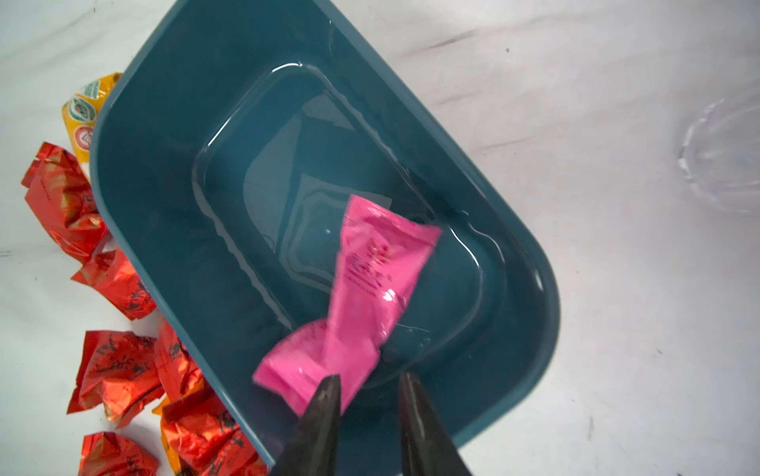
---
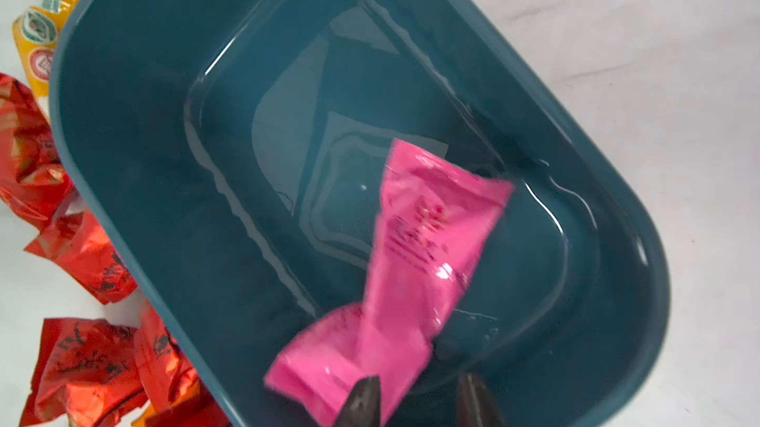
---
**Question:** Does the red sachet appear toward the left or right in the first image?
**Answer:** Left.

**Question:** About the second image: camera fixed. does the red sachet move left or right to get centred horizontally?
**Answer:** Right.

